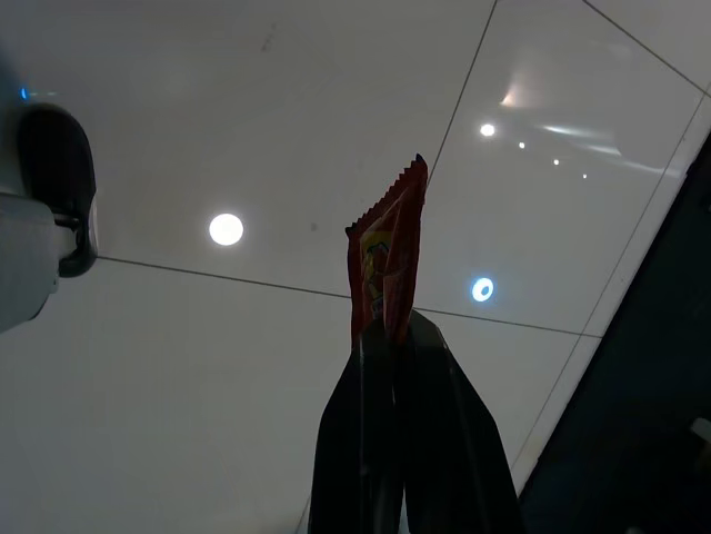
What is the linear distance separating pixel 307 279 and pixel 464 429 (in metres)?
0.649

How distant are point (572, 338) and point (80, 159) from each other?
3.377ft

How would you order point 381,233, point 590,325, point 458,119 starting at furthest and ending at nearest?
point 590,325 > point 458,119 > point 381,233

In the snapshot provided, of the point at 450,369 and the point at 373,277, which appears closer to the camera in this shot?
the point at 450,369

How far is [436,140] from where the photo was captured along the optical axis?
0.735 meters

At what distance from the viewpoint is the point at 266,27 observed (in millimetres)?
574

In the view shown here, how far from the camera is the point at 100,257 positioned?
58.1cm

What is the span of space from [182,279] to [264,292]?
0.399 ft

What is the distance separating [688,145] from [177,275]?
1083 millimetres

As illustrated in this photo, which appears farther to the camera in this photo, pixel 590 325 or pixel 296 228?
pixel 590 325

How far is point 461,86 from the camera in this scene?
2.369ft

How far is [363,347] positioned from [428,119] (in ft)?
2.244

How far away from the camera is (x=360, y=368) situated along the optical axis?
0.082m

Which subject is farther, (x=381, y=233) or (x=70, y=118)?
(x=70, y=118)

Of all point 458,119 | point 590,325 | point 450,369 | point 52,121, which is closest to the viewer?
point 450,369

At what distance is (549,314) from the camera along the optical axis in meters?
0.982

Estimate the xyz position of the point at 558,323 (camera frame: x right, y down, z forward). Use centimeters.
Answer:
(45.8, 13.9, 100.5)

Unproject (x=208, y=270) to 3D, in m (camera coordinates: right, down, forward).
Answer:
(-0.210, 0.014, 0.646)

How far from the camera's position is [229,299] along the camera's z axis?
0.672 metres

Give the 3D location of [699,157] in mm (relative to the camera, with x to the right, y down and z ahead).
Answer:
(780, -234, 1009)

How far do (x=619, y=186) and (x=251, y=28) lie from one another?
0.799m

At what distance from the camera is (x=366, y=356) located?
85 millimetres

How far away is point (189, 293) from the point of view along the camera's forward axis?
0.644 m
